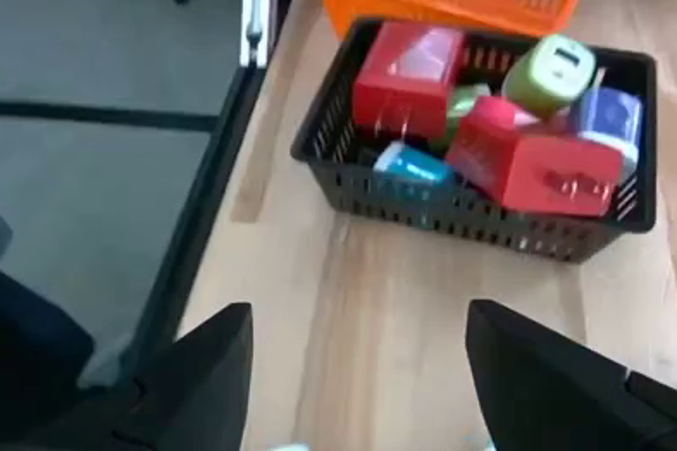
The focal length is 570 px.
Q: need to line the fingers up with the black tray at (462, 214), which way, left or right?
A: Right.
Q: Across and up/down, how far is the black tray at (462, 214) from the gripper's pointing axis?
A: Right 5.5cm; down 2.6cm.
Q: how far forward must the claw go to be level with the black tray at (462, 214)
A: 15.2cm.
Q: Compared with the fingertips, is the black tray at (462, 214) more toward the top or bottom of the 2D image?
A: Top.
